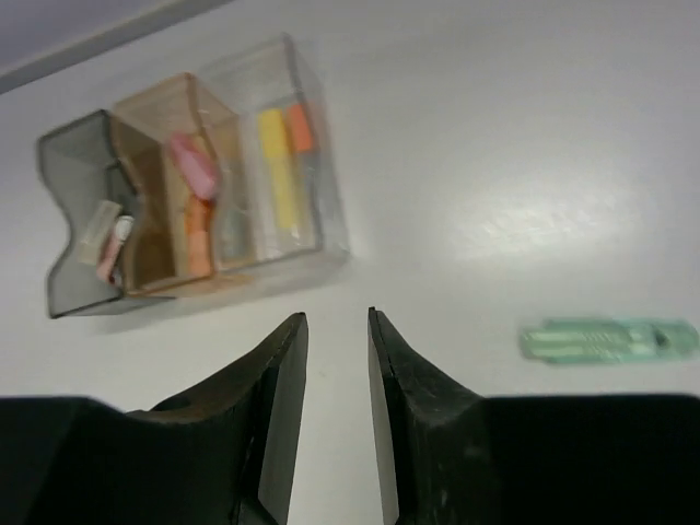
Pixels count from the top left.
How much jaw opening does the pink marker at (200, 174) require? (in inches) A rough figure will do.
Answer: I'd put it at 1 in.
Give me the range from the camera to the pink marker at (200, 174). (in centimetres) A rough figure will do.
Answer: It's about 36 cm away.
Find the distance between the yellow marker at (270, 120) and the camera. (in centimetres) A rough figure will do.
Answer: Approximately 35 cm.
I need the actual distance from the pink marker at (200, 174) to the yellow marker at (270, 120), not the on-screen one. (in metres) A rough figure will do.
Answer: I'd say 0.07 m.
